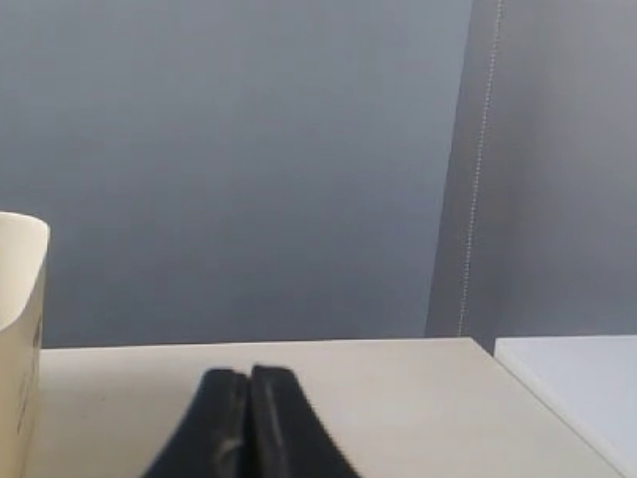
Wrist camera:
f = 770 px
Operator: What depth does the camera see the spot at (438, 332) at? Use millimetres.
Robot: About 1093 millimetres
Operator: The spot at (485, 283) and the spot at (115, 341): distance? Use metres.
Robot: About 0.504 metres
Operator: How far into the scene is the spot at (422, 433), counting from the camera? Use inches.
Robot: About 23.3 inches
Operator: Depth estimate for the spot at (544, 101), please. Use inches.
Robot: About 40.5 inches
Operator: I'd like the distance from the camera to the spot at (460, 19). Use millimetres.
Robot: About 969 millimetres
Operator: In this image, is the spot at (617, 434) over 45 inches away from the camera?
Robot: No
